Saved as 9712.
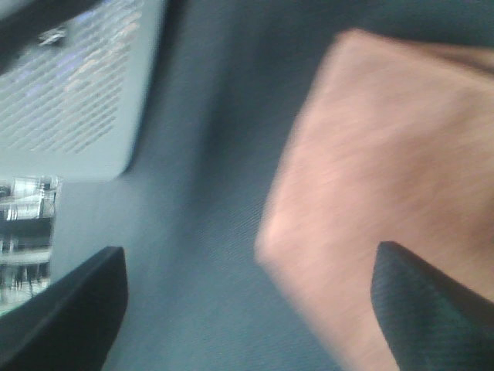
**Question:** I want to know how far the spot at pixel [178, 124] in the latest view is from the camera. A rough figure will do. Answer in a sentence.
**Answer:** The picture puts the spot at pixel [178, 124] in the latest view at a depth of 0.31m.

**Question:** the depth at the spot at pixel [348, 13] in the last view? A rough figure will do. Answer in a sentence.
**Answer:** The z-distance from the camera to the spot at pixel [348, 13] in the last view is 0.19m.

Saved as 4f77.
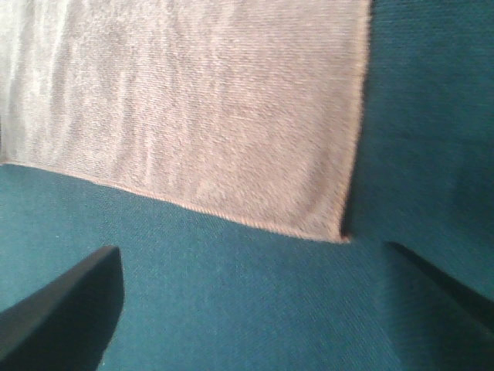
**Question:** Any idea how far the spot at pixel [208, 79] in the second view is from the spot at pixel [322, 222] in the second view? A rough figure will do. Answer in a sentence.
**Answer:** As the crow flies, the spot at pixel [208, 79] in the second view to the spot at pixel [322, 222] in the second view is 0.09m.

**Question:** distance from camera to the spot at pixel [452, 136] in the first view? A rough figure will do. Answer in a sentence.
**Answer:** Relative to the camera, the spot at pixel [452, 136] in the first view sits at a depth of 0.15m.

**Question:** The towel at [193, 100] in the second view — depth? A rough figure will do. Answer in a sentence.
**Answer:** Seen from the camera, the towel at [193, 100] in the second view lies at a depth of 0.21m.

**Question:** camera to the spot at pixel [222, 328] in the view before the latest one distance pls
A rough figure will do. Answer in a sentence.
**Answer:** Judging by eye, the spot at pixel [222, 328] in the view before the latest one is 0.27m from the camera.

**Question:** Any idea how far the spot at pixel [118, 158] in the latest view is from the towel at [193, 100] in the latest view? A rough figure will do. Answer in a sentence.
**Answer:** The 3D distance between the spot at pixel [118, 158] in the latest view and the towel at [193, 100] in the latest view comes to 0.08m.

